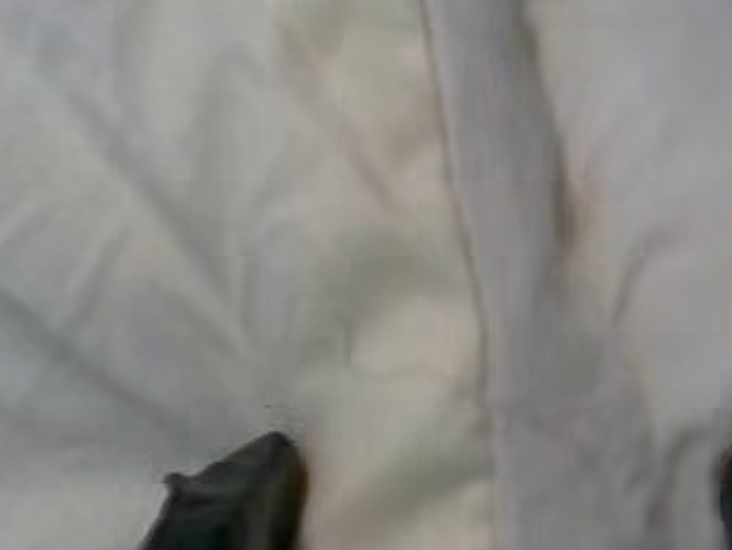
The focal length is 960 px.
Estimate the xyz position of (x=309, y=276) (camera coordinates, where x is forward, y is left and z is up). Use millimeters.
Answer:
(105, 6, 0)

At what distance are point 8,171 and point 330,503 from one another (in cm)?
5.4

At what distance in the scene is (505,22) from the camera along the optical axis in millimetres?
115

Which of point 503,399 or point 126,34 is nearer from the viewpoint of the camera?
point 503,399

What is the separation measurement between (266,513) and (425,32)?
0.056m

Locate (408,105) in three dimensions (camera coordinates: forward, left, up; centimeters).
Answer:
(10.9, -0.5, 1.9)

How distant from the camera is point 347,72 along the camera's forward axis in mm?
112

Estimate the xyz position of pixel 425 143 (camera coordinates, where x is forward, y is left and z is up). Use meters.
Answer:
(0.107, -0.007, 0.014)

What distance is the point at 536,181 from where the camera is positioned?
10.7 cm

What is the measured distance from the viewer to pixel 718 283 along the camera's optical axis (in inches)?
4.42

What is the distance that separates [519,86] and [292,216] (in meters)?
0.031

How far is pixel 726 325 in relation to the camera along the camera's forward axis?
0.361 feet

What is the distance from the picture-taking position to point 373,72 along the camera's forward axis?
111 millimetres

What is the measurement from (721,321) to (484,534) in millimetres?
41

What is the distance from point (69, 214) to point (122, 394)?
22mm

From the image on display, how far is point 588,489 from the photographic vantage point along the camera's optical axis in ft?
0.314

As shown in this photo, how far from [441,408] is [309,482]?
1.7 centimetres

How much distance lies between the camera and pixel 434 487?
0.308ft

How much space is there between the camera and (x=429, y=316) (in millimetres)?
101

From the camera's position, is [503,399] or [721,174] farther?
[721,174]
